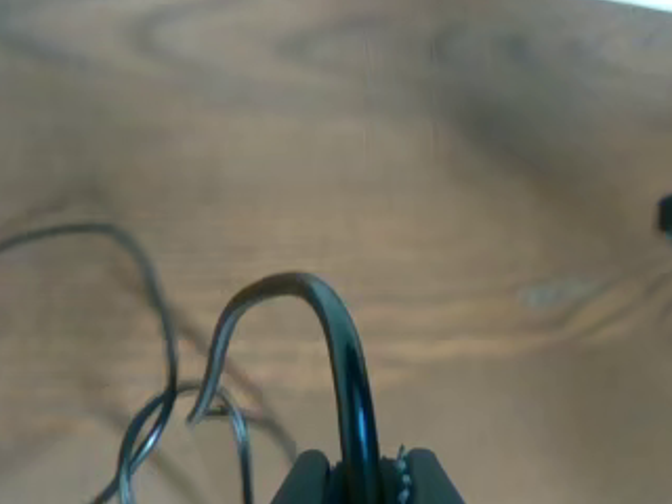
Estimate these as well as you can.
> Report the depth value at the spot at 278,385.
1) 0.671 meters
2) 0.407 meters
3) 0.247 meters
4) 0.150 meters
2) 0.407 meters
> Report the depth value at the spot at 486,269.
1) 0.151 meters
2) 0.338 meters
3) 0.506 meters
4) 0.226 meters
3) 0.506 meters
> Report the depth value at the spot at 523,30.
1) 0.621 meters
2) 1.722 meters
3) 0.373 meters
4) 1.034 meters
1) 0.621 meters
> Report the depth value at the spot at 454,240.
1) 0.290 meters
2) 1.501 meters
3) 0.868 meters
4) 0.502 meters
4) 0.502 meters
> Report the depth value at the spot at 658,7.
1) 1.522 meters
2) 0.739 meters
2) 0.739 meters
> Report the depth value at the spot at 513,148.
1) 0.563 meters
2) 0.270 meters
1) 0.563 meters
